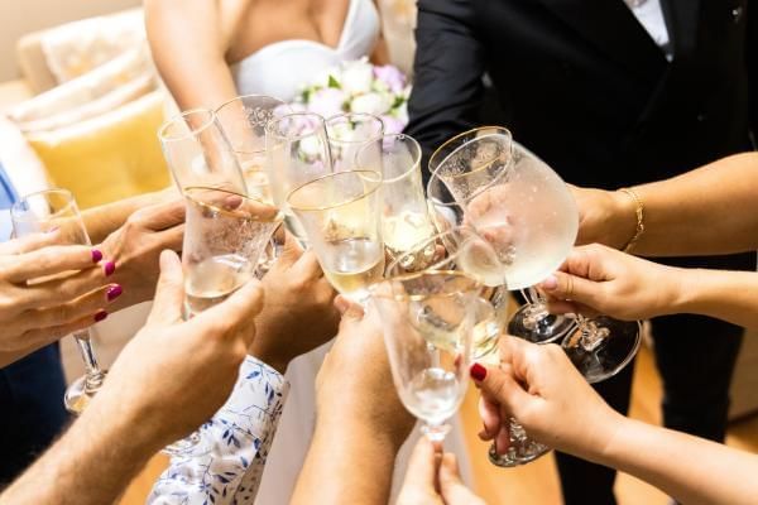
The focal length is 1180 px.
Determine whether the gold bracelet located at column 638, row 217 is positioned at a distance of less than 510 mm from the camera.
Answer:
nope
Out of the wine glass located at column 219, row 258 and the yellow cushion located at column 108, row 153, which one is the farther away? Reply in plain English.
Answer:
Of the wine glass located at column 219, row 258 and the yellow cushion located at column 108, row 153, the more remote from the camera is the yellow cushion.
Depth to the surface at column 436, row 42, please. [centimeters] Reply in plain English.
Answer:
Measured from the camera, the surface at column 436, row 42 is 143.2 cm away.
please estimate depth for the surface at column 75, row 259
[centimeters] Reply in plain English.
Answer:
In this image, the depth of the surface at column 75, row 259 is roughly 111.4 cm.
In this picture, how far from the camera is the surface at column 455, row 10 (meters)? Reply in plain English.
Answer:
Seen from the camera, the surface at column 455, row 10 lies at a depth of 1.403 m.
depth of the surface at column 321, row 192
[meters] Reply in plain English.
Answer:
The z-distance from the camera to the surface at column 321, row 192 is 1.036 m.
